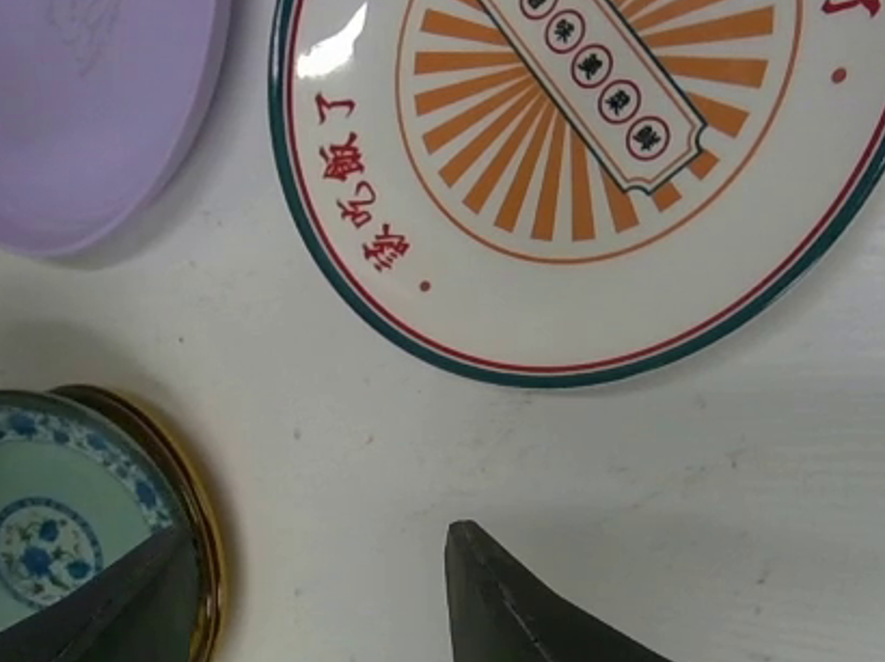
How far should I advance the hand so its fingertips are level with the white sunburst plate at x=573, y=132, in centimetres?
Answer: 13.1 centimetres.
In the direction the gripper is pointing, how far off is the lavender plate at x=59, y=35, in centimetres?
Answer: 27.6 centimetres.
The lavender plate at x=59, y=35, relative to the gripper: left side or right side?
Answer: Left.
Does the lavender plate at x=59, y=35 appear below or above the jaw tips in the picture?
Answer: Above.
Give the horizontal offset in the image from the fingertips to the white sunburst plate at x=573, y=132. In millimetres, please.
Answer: Right 67 millimetres.
